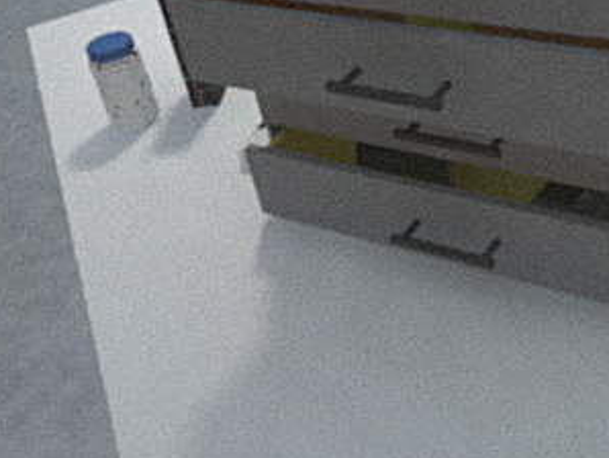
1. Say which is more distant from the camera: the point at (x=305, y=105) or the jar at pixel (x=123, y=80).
The jar at pixel (x=123, y=80).
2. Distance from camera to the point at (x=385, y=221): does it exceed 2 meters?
No.
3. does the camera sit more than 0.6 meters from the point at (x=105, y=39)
Yes.
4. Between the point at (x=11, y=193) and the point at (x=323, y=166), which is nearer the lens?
The point at (x=323, y=166).
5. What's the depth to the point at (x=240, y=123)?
Approximately 1.32 meters.
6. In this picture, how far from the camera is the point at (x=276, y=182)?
Approximately 1.09 meters.
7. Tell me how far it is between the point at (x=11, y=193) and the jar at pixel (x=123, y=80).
Approximately 1.60 meters.
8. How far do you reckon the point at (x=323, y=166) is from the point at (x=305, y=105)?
Approximately 0.07 meters.
